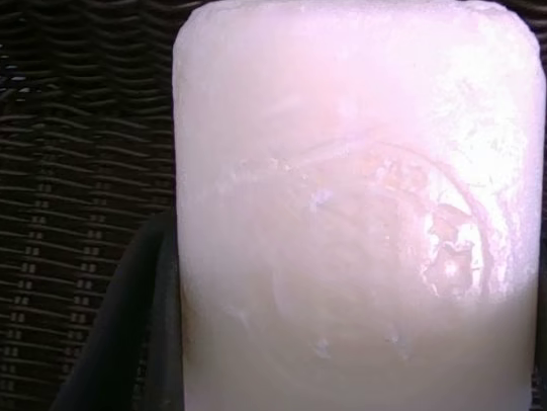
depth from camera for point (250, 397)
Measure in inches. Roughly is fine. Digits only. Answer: 4
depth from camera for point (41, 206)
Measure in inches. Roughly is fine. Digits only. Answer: 10
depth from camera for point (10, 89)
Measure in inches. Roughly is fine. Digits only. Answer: 10
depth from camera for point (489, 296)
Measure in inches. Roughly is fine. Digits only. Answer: 4
